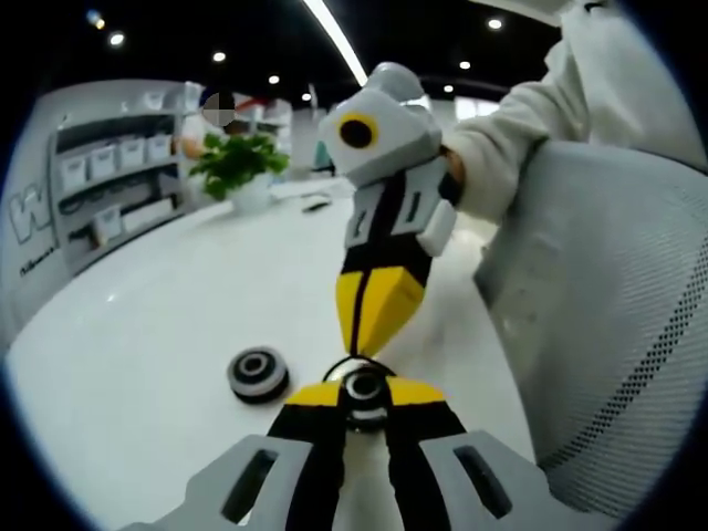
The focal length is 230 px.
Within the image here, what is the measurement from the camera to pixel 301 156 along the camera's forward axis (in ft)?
15.048

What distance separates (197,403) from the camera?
0.118 meters

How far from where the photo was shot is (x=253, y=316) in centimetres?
21.4

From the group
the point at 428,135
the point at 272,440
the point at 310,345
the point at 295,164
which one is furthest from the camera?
the point at 295,164

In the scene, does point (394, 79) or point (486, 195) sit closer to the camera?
point (394, 79)

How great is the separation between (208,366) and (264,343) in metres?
0.055

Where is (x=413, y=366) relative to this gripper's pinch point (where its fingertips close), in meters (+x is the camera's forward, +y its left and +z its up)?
(0.038, -0.034, -0.009)

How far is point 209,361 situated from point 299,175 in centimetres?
464.7

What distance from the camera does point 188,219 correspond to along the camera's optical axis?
0.853 meters

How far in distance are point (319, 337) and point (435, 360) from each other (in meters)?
0.094

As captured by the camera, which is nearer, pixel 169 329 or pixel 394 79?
pixel 394 79

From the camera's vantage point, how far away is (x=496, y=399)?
0.384ft

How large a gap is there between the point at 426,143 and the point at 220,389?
22.1 centimetres

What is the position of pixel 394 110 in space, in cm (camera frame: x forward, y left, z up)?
(12.1, -2.2, 10.0)

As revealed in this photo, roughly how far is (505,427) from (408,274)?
11.2cm

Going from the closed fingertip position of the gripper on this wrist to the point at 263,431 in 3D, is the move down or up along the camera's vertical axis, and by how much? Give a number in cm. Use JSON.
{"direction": "down", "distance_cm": 3.7}

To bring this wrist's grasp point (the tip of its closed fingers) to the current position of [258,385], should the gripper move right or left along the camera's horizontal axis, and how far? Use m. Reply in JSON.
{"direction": "left", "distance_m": 0.064}

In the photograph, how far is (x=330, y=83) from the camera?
379.0 cm

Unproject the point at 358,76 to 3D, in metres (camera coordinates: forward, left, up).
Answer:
(3.046, 0.010, 3.355)

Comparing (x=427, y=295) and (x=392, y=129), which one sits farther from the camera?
(x=427, y=295)

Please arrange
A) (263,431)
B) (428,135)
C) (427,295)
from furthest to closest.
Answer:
1. (427,295)
2. (428,135)
3. (263,431)

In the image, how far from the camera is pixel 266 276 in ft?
0.957

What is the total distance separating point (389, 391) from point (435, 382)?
5.9 centimetres

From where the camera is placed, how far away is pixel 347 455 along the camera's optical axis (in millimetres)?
97

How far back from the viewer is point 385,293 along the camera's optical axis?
114 mm

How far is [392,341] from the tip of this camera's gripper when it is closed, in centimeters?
6.8

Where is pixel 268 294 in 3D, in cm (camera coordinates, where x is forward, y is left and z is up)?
(24.9, 10.2, -2.7)
